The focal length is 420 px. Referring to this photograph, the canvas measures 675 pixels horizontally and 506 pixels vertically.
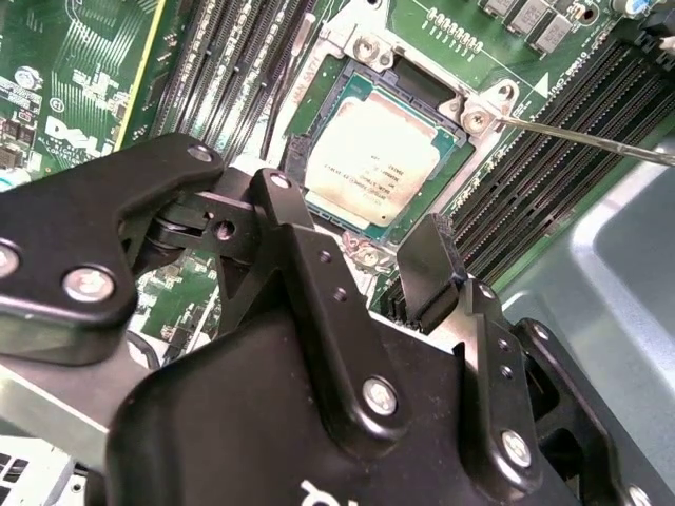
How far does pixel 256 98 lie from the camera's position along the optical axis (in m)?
0.148

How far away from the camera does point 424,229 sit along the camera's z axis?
0.151 meters

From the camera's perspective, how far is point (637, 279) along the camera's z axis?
146 millimetres

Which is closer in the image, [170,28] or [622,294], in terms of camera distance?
[170,28]

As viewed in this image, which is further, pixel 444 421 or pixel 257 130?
pixel 257 130

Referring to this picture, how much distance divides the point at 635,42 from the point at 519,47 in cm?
3.3

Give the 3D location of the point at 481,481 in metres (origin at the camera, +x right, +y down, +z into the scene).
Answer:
(0.024, 0.038, 0.068)

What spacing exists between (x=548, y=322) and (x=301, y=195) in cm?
11.8

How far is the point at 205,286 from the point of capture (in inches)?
7.94

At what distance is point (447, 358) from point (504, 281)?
0.370 ft

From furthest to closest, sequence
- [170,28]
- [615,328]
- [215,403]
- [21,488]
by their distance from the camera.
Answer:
[21,488]
[615,328]
[170,28]
[215,403]

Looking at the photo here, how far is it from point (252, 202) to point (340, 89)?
0.061 metres

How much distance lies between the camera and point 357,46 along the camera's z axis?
0.136 m

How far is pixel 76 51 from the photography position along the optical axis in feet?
0.467

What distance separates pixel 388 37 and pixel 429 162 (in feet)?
0.148

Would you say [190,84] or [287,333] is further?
[190,84]

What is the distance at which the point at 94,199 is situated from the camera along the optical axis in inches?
2.94

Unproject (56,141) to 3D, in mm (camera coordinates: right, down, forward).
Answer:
(-109, -43, 161)

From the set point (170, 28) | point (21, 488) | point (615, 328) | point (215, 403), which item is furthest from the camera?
point (21, 488)

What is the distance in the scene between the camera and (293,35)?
137 mm

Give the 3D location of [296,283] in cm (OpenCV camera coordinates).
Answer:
(-0.8, 0.6, 8.3)

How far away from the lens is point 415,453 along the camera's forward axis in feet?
0.222

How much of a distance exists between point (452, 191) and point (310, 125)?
0.205ft
